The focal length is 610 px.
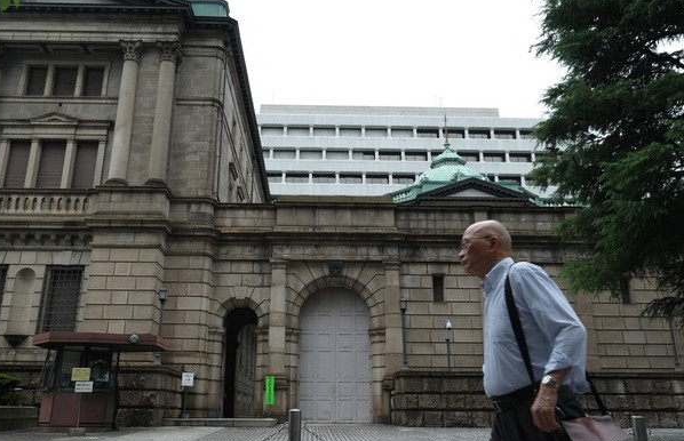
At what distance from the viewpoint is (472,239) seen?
3.74 metres

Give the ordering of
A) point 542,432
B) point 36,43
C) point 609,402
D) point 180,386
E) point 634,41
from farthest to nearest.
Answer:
point 36,43 > point 180,386 > point 609,402 > point 634,41 > point 542,432

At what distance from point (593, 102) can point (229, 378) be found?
19.5m

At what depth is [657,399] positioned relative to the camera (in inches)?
682

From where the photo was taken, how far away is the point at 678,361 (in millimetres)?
23042

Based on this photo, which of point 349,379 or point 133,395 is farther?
point 349,379

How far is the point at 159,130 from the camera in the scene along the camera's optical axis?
2363 centimetres

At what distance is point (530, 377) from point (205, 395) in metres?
20.2

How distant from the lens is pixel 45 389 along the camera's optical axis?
15651mm

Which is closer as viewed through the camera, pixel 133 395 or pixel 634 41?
pixel 634 41

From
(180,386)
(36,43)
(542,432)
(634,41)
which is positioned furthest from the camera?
(36,43)

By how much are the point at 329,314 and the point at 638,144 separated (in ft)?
43.5

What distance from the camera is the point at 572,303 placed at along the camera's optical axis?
904 inches

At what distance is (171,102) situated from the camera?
24291 millimetres

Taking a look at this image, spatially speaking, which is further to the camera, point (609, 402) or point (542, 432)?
point (609, 402)

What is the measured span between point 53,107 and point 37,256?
21.6 ft

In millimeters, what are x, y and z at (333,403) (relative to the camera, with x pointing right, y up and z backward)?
(-341, -6849, -23096)

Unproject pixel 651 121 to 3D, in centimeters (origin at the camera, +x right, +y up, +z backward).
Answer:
(684, 220, -1395)

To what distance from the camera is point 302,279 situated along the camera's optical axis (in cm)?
2336

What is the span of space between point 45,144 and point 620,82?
21654 mm

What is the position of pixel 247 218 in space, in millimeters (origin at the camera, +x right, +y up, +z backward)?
(-3709, 69, -23908)

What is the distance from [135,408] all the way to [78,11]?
54.3ft

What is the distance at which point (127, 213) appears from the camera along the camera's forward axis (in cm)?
2233
